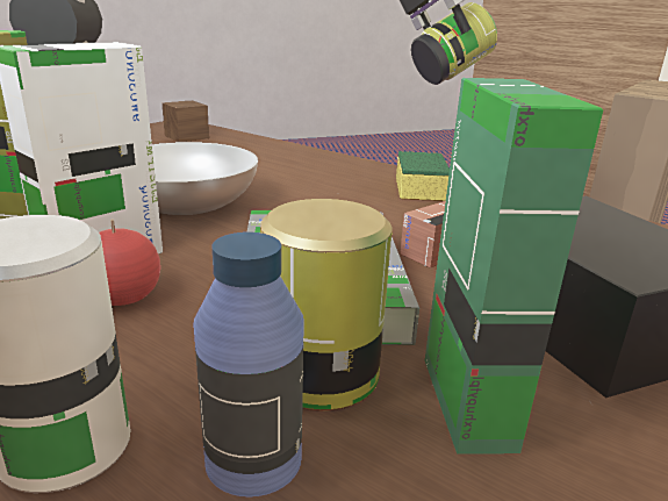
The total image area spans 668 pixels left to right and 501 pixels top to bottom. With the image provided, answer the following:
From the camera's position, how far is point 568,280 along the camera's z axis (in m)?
0.370

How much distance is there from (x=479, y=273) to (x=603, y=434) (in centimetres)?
13.8

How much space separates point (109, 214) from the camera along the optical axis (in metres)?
0.474

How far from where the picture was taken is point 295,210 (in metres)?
0.324

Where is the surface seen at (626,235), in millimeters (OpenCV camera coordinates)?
(211, -11, 408)

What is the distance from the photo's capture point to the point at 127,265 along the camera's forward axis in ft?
1.330

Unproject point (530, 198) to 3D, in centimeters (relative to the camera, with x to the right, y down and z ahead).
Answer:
(8.5, -2.2, 24.4)

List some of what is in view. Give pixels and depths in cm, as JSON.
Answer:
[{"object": "box", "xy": [504, 252], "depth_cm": 25.4}, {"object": "bowl", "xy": [199, 167], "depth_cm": 70.2}, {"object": "block", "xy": [185, 121], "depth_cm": 90.9}, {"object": "jar", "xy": [453, 47], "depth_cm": 73.8}]

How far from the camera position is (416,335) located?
0.396 meters

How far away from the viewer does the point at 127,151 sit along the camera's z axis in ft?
1.538

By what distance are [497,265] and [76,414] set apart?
0.205 m

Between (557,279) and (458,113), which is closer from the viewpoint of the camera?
(557,279)

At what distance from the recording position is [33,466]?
0.256 metres

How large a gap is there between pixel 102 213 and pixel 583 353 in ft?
1.259

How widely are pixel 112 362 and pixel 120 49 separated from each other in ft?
0.909

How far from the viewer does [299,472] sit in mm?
287
